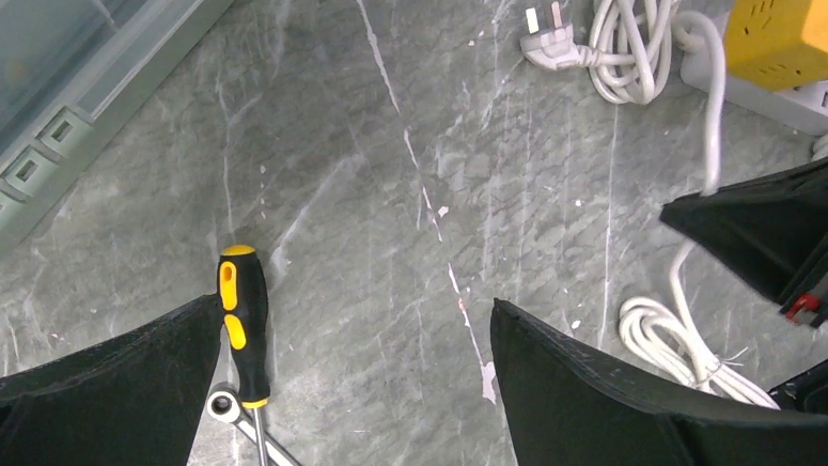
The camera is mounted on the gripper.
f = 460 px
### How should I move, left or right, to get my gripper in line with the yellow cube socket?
right

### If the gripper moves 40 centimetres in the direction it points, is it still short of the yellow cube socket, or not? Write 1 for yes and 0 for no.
0

